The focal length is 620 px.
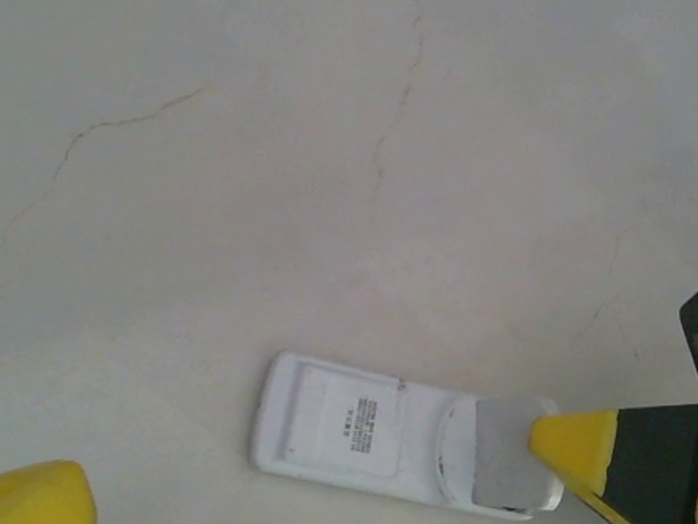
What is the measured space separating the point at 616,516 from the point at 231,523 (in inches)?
6.33

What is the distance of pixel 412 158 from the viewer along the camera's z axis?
36.5cm

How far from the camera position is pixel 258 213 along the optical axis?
1.065 feet

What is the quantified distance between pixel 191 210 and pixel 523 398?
18.8 centimetres

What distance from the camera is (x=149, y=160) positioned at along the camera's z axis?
0.317 m

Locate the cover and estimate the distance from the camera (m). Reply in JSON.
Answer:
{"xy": [506, 455], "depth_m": 0.289}

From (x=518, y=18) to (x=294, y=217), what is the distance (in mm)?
234

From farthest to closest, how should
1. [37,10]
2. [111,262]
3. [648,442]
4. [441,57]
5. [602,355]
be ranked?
1. [441,57]
2. [602,355]
3. [37,10]
4. [111,262]
5. [648,442]

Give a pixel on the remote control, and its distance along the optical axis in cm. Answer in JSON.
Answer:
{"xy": [349, 426], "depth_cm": 28.8}

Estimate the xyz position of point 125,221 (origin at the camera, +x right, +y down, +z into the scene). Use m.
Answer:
(-0.107, -0.019, 0.303)

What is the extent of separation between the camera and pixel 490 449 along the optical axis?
0.296 m

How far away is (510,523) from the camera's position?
0.309 metres

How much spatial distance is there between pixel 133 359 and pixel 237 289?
2.25 inches

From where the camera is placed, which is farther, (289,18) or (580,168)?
(580,168)

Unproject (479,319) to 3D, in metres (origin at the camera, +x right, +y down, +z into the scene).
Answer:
(0.072, 0.032, 0.342)

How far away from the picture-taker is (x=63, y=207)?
0.975 feet

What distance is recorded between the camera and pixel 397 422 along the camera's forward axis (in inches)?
11.46

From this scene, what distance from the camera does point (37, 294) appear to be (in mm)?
281

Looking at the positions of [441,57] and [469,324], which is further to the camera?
[441,57]
